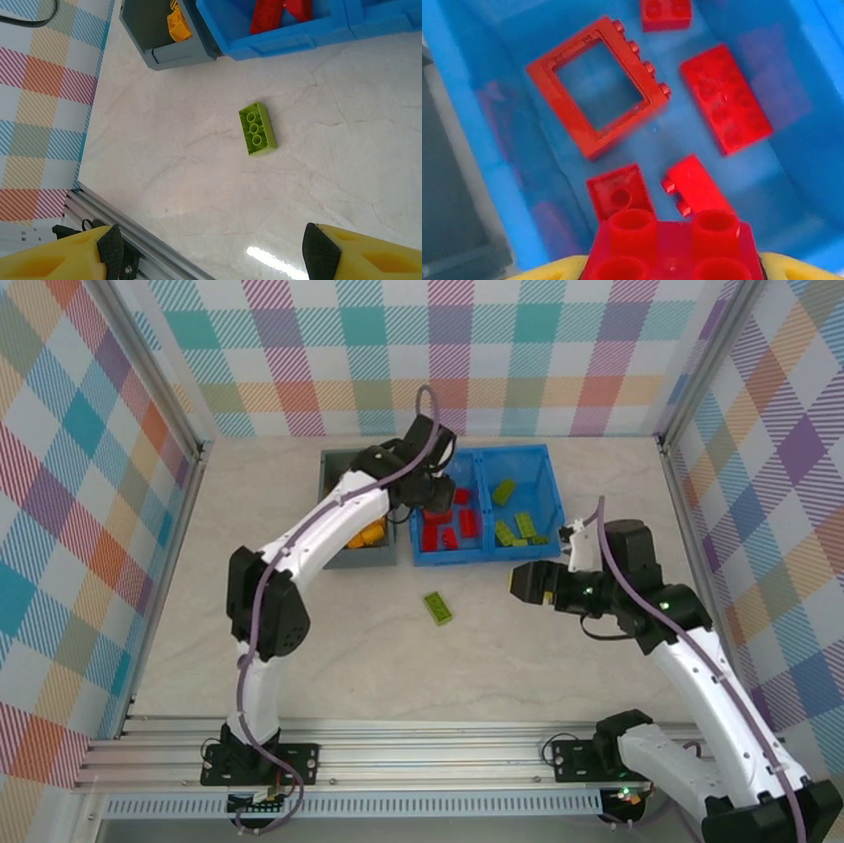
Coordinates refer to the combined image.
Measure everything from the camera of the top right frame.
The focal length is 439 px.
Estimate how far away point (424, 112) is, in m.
0.247
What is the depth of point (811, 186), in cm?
24.2
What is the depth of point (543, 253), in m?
0.163
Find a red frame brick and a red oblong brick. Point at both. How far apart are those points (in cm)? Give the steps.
Red frame brick: at (601, 83), depth: about 27.7 cm
Red oblong brick: at (726, 98), depth: about 26.2 cm
Gap in the image plane: about 7.7 cm
Depth gap = 27.7 - 26.2 = 1.5 cm
Total distance = sqrt(gap in the image plane^2 + depth gap^2) = sqrt(7.7^2 + 1.5^2) = 7.8 cm
